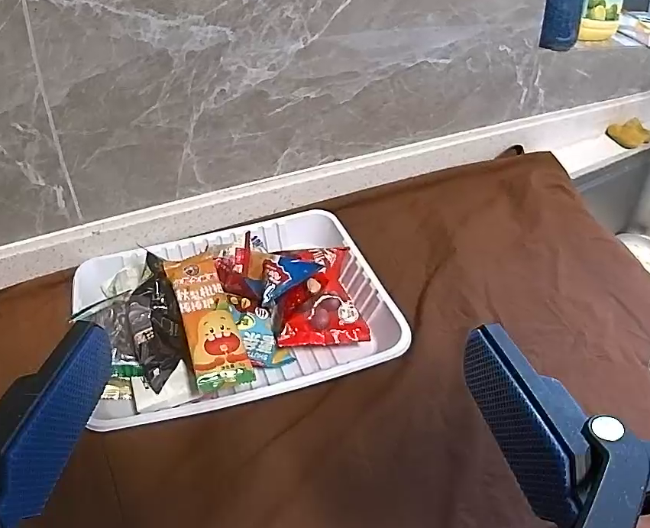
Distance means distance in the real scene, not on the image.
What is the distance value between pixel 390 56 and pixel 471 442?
386 mm

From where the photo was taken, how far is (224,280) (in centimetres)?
38.8

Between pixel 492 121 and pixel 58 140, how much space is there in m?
0.543

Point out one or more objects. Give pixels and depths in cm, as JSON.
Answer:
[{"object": "white tray", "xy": [397, 324], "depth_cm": 40.2}, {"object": "brown cloth", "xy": [300, 510], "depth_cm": 30.8}]

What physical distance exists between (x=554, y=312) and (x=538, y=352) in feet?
0.193

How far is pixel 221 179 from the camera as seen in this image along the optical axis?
0.472 meters

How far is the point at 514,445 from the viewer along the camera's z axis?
92 mm

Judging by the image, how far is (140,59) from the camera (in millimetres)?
351

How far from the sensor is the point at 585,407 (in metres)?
0.368

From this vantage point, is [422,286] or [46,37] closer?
[46,37]

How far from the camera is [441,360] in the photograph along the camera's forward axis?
40.8cm

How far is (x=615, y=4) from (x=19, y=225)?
920 mm

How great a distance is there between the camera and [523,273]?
487mm

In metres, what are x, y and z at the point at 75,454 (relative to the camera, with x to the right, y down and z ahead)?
(-0.192, 0.159, 0.316)

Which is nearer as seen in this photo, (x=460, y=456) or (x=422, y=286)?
(x=460, y=456)

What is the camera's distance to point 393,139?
1.789ft

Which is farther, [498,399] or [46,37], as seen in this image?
[46,37]

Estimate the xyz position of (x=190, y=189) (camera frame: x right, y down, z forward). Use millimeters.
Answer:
(-137, -74, 463)
